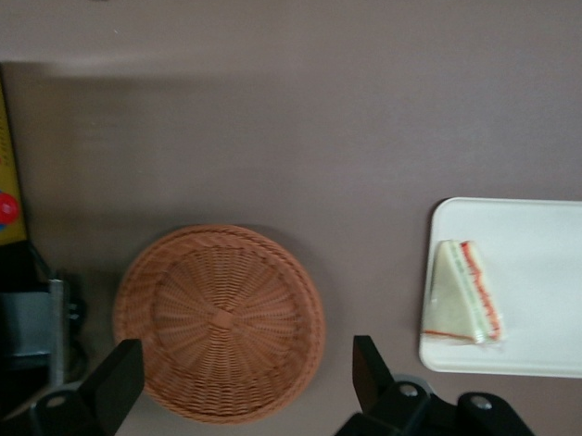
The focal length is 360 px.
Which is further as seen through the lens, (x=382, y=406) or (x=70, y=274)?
(x=70, y=274)

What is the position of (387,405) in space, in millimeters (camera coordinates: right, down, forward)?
(26, 51, 96)

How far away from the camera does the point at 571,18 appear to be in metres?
0.48

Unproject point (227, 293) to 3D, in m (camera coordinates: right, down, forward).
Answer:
(-0.093, 0.112, 0.528)

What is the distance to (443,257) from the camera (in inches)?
20.54

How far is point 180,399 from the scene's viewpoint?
1.718 ft

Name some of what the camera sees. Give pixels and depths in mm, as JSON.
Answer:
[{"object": "tray", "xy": [534, 301], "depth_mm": 524}]

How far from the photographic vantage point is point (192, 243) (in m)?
0.50

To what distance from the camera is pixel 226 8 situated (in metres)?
0.49

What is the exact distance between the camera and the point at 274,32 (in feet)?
1.63

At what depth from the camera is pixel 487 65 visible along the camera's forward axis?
1.601 ft

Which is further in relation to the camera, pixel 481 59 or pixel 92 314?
pixel 92 314

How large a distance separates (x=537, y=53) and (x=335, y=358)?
0.52 meters

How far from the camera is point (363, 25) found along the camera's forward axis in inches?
19.25

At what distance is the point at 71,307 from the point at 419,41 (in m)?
0.63

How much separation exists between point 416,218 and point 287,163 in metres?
0.20

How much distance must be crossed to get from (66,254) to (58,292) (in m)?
0.09

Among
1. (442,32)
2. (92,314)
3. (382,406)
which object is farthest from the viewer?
(92,314)
